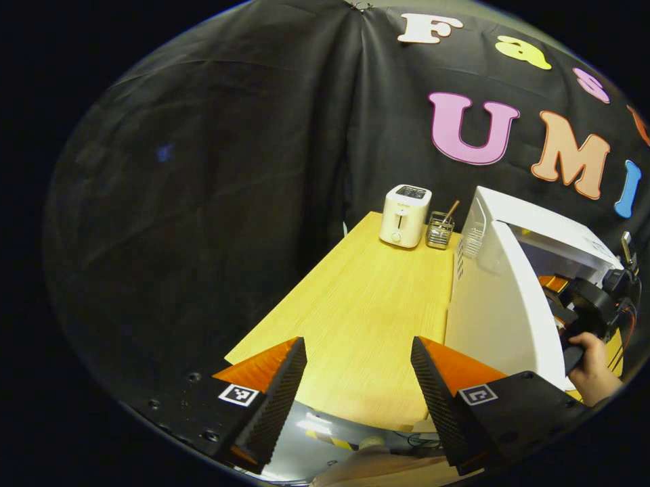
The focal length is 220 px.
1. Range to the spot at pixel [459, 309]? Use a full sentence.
From the lens, the spot at pixel [459, 309] is about 12.3 inches away.
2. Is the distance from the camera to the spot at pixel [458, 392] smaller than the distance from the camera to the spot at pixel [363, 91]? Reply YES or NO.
YES.
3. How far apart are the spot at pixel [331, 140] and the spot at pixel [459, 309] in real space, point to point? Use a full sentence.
Measured point to point, the spot at pixel [331, 140] and the spot at pixel [459, 309] are 27.2 inches apart.
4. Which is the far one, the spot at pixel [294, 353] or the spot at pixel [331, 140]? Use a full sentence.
Between the spot at pixel [294, 353] and the spot at pixel [331, 140], the object deeper in the scene is the spot at pixel [331, 140].
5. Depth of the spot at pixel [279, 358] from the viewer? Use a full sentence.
The camera sees the spot at pixel [279, 358] at a depth of 4.3 inches.
